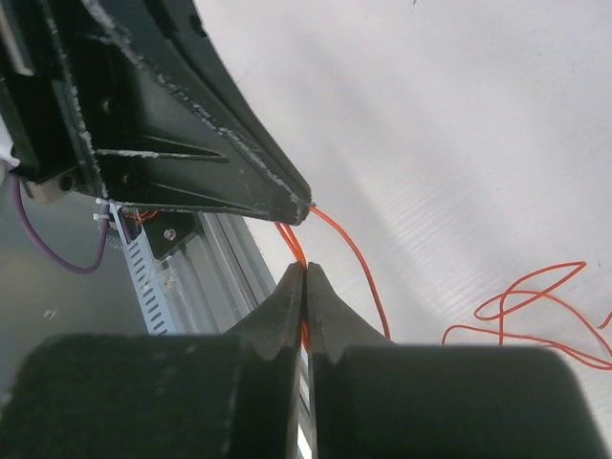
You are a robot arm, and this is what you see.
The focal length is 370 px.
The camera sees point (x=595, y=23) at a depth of 11.8 inches.
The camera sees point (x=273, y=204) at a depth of 5.6 inches.
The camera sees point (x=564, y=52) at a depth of 12.0 inches.
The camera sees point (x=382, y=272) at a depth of 12.7 inches.
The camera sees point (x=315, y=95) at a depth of 15.4 inches.
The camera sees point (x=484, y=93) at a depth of 12.7 inches.
